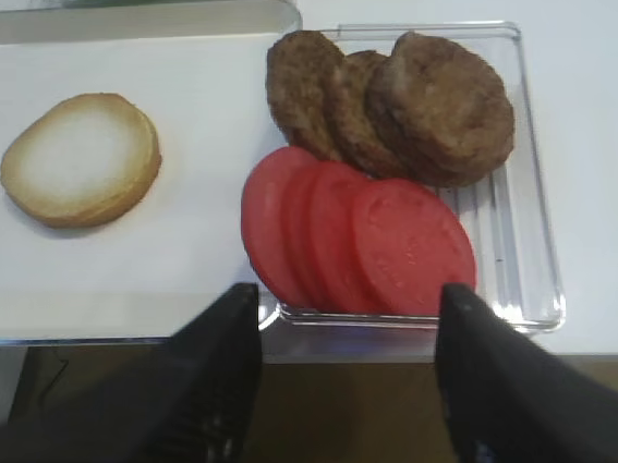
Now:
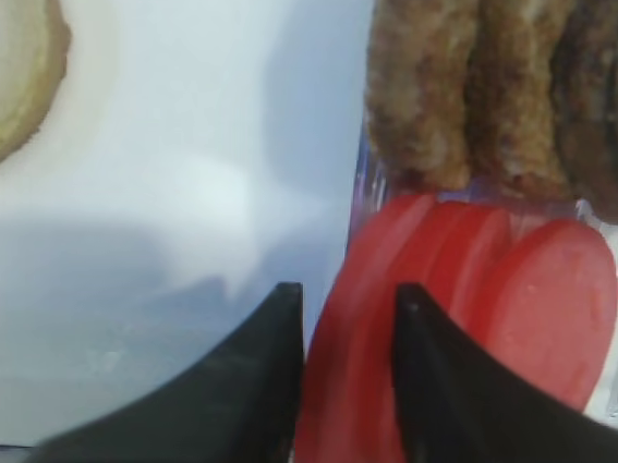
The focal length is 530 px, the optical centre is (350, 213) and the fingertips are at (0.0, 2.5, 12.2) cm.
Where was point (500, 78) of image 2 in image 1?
[332, 102]
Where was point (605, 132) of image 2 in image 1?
[387, 116]
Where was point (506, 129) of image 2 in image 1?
[340, 119]
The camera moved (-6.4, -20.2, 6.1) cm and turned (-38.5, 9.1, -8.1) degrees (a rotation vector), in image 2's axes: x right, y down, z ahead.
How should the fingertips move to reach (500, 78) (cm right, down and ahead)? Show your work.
Match in image 1: (332, 102)
Lens distortion: small
Without the rotation = (332, 102) rotated by (38.5, -9.1, 8.1) degrees = (270, -446)
Parallax in y = -446 - 78 = -524 px
Pixels from centre = -446 - 213 = -659 px
Depth = (focal length * move down - pixels from centre * move ahead) / parallax = (530 * (-20.2) - (-659) * 6.1) / (-524) = (-10706 - (-4019.9)) / (-524) = -6686.1 / (-524) = 12.8 cm
Right of the camera = (x - centre x) * depth / focal length = (500 - 350) * 12.8 / 530 = 3.6 cm
Down from the camera = (y - centre y) * depth / focal length = (78 - 213) * 12.8 / 530 = -3.3 cm
From the fingertips = (right, down, depth) - fingertips = (3.6, -3.3, 12.8) - (0.0, 2.5, 12.2) = (3.6, -5.8, 0.6) cm
Between the fingers? no
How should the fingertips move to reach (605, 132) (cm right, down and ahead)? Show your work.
Match in image 1: (387, 116)
Lens distortion: small
Without the rotation = (387, 116) rotated by (38.5, -9.1, 8.1) degrees = (351, -389)
Parallax in y = -389 - 132 = -521 px
Pixels from centre = -389 - 213 = -602 px
Depth = (focal length * move down - pixels from centre * move ahead) / parallax = (530 * (-20.2) - (-602) * 6.1) / (-521) = (-10706 - (-3672.2)) / (-521) = -7033.8 / (-521) = 13.5 cm
Right of the camera = (x - centre x) * depth / focal length = (605 - 350) * 13.5 / 530 = 6.5 cm
Down from the camera = (y - centre y) * depth / focal length = (132 - 213) * 13.5 / 530 = -2.1 cm
From the fingertips = (right, down, depth) - fingertips = (6.5, -2.1, 13.5) - (0.0, 2.5, 12.2) = (6.5, -4.6, 1.3) cm
Between the fingers? no
